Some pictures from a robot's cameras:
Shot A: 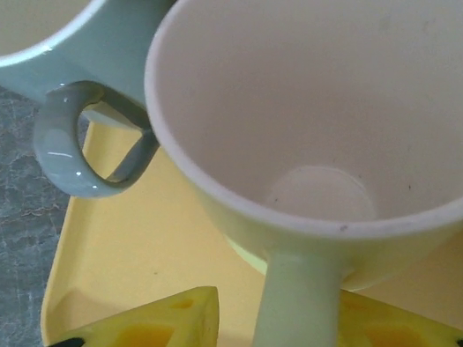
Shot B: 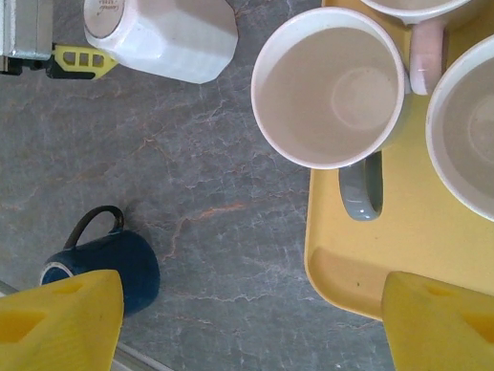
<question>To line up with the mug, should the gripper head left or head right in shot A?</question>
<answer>Right</answer>
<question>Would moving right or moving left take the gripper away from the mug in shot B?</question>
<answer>Right</answer>
